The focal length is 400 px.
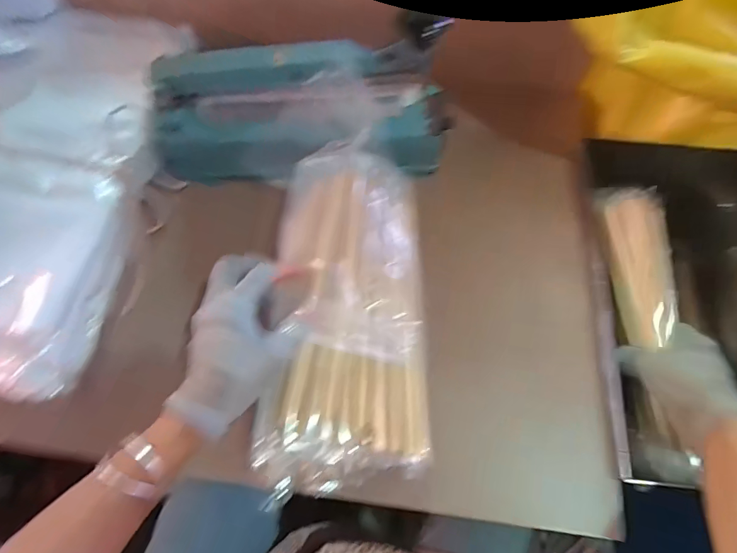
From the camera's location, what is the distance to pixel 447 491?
37.4 cm

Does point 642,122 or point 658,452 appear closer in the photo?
point 658,452

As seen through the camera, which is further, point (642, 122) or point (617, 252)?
point (642, 122)

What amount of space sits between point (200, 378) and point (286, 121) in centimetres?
28.0

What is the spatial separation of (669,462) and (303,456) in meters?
0.344

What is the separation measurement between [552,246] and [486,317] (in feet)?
0.329

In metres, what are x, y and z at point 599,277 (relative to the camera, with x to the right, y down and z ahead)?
(0.229, 0.001, 0.397)

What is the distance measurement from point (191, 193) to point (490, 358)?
37.0 centimetres

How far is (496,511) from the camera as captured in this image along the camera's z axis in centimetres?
36.4

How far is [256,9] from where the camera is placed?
2.077ft

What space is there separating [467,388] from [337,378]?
0.147 m

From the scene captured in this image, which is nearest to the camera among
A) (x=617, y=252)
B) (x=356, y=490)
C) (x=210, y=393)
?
(x=210, y=393)

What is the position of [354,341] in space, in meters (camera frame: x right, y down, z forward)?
(-0.011, 0.055, 0.339)

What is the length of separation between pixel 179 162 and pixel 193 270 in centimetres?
11.8

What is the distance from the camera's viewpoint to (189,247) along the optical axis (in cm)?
44.9

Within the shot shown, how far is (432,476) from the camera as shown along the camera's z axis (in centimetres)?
37.9

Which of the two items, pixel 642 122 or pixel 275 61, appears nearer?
pixel 275 61

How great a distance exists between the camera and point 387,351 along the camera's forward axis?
33.7 cm

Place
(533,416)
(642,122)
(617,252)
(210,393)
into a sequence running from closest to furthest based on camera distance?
1. (210,393)
2. (533,416)
3. (617,252)
4. (642,122)

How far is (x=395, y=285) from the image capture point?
1.207 feet

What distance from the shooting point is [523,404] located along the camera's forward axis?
1.285ft

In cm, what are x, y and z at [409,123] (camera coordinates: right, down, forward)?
(4.1, -15.6, 40.9)

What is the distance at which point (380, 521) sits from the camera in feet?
2.506
